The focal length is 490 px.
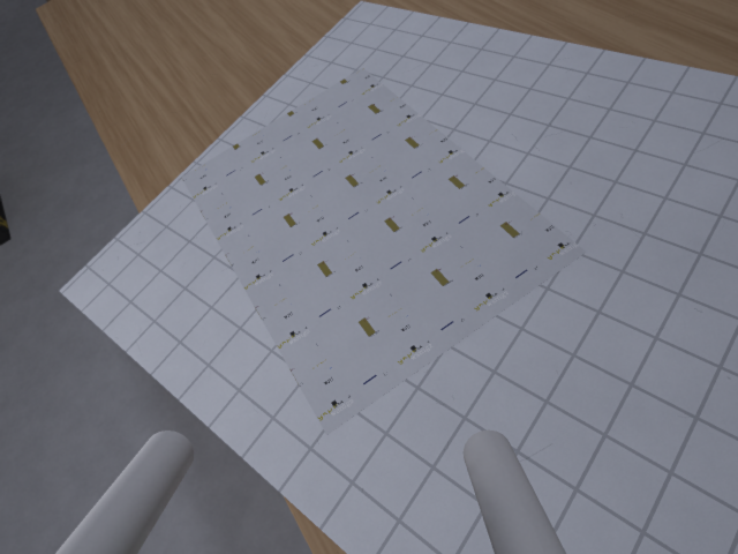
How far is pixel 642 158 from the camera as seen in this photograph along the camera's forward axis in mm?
363

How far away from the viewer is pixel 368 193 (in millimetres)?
406

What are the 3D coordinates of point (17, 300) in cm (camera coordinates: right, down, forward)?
(-106.4, 7.2, 149.3)

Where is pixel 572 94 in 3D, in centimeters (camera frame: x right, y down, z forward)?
(17.0, -15.3, 41.3)

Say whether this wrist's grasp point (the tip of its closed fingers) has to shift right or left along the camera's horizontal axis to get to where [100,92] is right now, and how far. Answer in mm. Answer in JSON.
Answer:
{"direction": "left", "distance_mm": 311}

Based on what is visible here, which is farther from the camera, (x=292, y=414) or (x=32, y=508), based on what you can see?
(x=32, y=508)

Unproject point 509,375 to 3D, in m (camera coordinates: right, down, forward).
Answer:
(0.086, 0.060, 0.302)

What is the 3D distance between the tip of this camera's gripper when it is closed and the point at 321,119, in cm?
40.1

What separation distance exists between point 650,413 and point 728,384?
45mm

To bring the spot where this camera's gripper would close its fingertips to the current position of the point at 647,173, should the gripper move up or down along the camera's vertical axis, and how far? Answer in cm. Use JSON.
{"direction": "up", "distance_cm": 11.6}

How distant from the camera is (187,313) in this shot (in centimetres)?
38.4

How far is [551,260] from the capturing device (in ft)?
1.10

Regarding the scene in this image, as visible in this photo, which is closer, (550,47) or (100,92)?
(550,47)

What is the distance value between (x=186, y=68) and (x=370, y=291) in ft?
1.30

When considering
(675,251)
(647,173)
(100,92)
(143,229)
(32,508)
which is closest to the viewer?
(675,251)

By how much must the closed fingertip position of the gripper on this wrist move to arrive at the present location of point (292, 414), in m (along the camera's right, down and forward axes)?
(-0.040, 0.048, 0.201)

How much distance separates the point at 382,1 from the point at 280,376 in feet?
1.45

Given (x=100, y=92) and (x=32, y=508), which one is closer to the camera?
(x=100, y=92)

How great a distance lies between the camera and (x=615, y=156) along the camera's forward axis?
0.37 metres

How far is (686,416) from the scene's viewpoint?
0.27 meters

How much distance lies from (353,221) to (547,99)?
0.639 ft

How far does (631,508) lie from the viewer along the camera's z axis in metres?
0.25

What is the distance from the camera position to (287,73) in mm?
522

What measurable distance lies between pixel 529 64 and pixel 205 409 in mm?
396

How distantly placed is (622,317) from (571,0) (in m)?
0.34

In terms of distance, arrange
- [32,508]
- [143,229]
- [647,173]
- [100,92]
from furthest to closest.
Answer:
[32,508]
[100,92]
[143,229]
[647,173]

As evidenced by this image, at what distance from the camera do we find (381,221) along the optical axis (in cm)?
38.8
